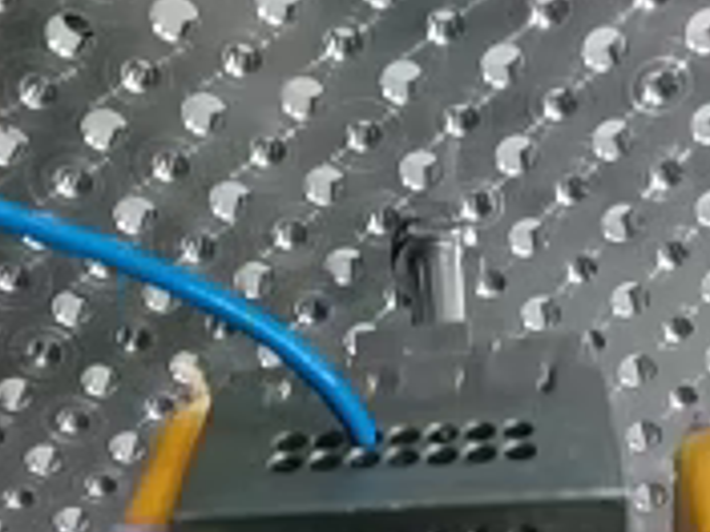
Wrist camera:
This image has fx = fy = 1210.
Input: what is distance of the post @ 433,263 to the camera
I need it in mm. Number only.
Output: 246
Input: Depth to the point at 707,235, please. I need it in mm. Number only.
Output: 253
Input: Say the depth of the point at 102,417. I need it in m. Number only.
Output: 0.284
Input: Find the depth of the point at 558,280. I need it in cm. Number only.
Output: 26.0
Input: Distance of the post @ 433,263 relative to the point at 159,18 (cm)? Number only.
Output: 7.1
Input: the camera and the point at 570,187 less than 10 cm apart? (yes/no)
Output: No.
